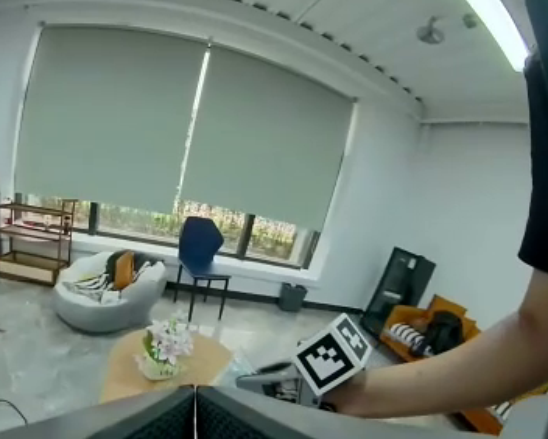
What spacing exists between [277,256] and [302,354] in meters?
2.752

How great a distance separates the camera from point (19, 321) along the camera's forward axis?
0.860 m

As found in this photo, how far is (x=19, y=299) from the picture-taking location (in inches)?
41.11

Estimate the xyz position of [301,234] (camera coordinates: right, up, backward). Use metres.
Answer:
(0.344, -0.181, -3.082)

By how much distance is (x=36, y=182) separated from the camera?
1.623 meters

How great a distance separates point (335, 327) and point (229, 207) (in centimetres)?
234.2

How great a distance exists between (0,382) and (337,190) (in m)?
3.505

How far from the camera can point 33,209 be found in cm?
139.7

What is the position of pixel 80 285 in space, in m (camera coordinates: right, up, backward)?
(-1.432, -0.449, -1.308)

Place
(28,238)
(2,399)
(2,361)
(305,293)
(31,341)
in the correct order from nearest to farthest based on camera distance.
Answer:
1. (2,399)
2. (2,361)
3. (31,341)
4. (28,238)
5. (305,293)

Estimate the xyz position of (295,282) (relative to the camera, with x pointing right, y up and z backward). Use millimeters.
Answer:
(269, -735, -2809)

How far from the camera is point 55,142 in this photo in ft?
5.493

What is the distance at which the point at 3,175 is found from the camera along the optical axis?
1.344 m

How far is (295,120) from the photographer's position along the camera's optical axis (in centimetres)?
270.0

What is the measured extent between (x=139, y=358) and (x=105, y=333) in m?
0.925

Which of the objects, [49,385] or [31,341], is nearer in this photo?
[49,385]

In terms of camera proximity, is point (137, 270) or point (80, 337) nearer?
point (80, 337)

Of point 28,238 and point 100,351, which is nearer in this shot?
point 100,351

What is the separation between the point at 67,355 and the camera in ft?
2.779

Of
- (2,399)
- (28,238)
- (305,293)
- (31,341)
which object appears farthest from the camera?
(305,293)

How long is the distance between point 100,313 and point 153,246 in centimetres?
113.8

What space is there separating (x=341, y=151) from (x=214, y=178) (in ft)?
5.226

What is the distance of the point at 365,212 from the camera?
10.416 feet
